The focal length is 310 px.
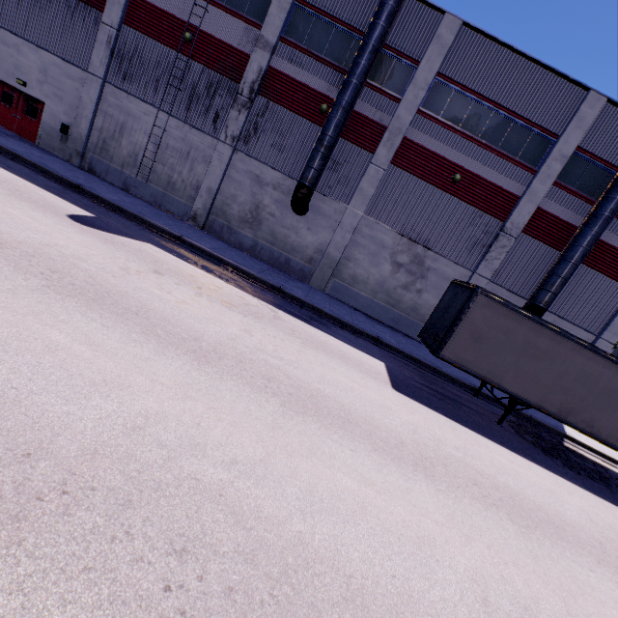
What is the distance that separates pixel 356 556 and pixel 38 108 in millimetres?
25966

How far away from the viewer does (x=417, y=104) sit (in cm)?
1584

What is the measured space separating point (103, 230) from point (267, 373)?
8.17 metres

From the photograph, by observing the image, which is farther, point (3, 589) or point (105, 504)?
point (105, 504)

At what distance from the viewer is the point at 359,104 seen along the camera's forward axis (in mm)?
16250

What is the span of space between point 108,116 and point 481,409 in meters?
24.0

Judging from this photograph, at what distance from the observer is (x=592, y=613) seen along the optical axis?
4723 millimetres

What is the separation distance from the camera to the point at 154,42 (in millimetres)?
16484

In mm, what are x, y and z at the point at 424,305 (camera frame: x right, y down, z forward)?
(6774, -198, 18141)

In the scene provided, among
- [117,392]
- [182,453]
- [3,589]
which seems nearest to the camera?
[3,589]

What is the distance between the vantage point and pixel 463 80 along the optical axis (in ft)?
51.3

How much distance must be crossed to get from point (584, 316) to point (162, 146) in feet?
84.6

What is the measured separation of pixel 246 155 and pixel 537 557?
1904cm

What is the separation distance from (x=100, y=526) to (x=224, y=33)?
69.7 ft

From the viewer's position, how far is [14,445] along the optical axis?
3061 millimetres

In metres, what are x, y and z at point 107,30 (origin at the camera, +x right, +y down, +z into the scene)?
(-10.67, -14.76, 16.38)

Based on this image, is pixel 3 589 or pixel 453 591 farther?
pixel 453 591

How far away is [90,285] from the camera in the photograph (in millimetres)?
6652

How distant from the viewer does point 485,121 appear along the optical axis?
52.5 feet

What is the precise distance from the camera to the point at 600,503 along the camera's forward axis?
9.04 m

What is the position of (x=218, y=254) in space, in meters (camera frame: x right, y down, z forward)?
(-4.12, -2.49, 14.12)

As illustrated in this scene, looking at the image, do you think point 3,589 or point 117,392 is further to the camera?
point 117,392

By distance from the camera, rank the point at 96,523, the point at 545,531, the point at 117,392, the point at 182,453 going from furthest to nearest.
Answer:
the point at 545,531 → the point at 117,392 → the point at 182,453 → the point at 96,523
